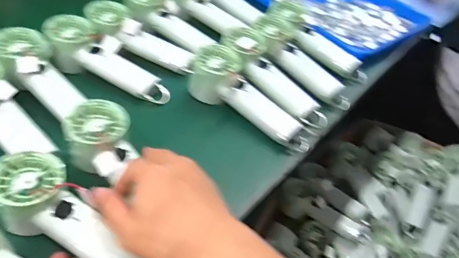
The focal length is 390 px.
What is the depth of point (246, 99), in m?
0.514
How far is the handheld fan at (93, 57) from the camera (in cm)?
56.8
